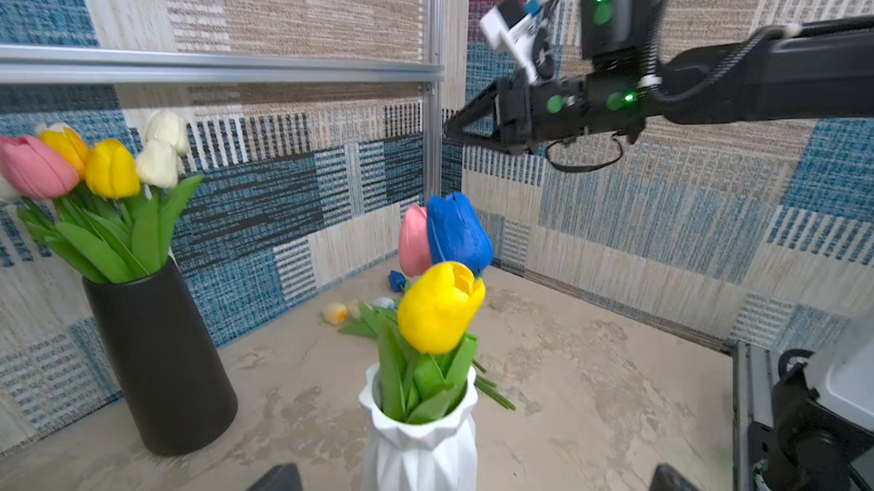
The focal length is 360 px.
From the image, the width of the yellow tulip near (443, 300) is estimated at 32 millimetres.
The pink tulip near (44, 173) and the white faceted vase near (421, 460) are 348 millimetres apart.
